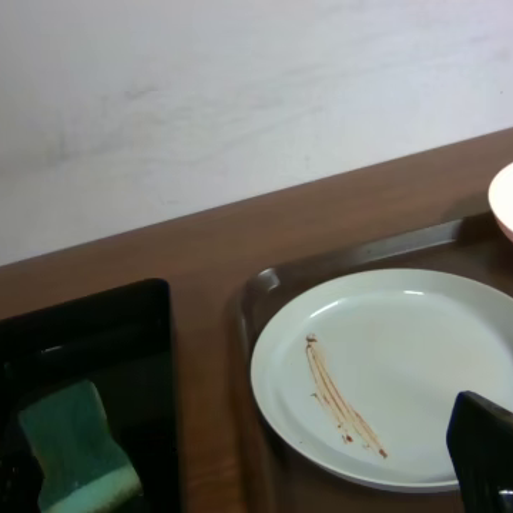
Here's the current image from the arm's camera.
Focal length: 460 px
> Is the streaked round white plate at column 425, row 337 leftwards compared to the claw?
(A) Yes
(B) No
B
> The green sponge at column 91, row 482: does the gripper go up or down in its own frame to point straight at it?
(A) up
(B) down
B
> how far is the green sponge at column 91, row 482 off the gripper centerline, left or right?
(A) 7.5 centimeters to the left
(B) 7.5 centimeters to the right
A
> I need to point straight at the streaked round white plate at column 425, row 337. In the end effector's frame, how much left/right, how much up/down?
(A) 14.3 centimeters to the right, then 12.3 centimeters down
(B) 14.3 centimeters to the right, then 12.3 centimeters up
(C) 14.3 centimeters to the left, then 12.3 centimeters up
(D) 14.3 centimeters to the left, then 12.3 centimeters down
A
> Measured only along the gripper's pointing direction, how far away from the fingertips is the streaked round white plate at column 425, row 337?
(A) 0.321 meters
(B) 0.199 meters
B
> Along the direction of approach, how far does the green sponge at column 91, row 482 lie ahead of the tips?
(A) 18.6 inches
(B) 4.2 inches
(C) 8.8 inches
B
